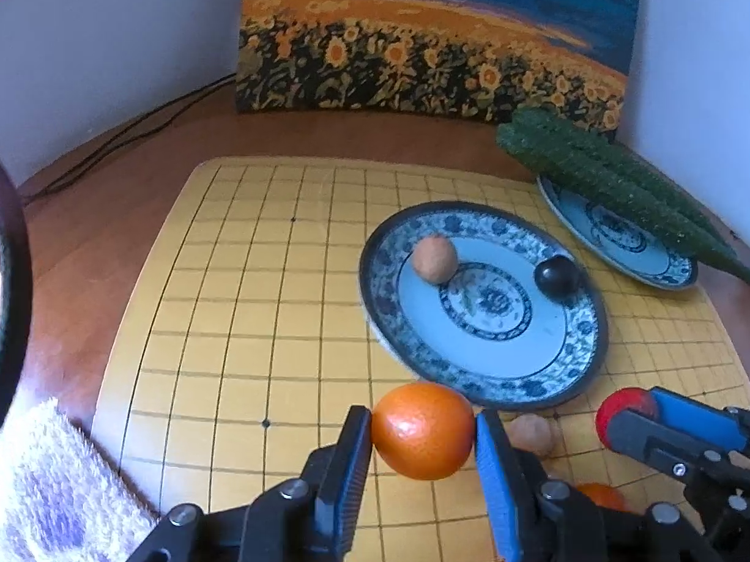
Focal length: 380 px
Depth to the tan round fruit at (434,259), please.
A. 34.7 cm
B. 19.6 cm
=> B. 19.6 cm
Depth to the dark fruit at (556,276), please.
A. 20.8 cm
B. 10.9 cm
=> A. 20.8 cm
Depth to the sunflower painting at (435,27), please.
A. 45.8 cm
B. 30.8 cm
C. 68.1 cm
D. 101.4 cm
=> B. 30.8 cm
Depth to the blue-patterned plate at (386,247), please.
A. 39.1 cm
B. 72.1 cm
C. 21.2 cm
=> C. 21.2 cm
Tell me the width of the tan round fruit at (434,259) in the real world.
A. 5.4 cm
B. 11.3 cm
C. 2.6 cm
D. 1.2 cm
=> C. 2.6 cm
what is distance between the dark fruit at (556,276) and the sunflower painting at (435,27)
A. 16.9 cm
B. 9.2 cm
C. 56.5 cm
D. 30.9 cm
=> D. 30.9 cm
